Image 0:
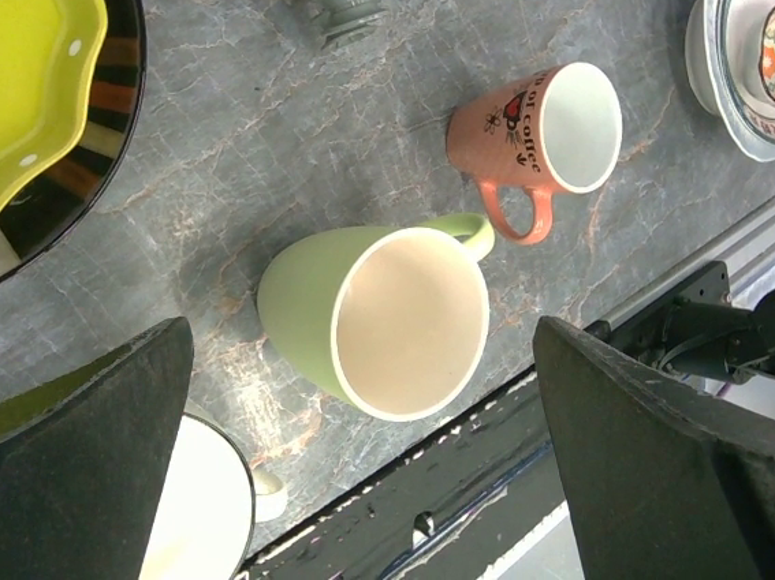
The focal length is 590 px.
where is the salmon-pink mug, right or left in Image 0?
right

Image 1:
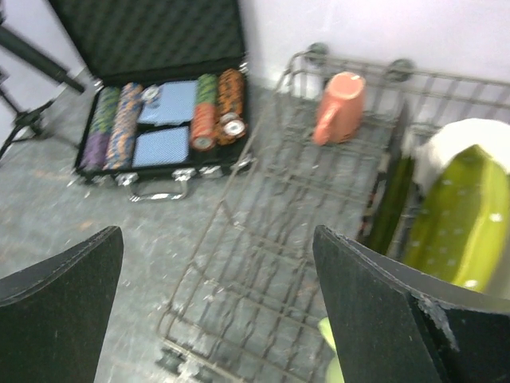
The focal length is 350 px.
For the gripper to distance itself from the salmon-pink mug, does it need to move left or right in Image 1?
left

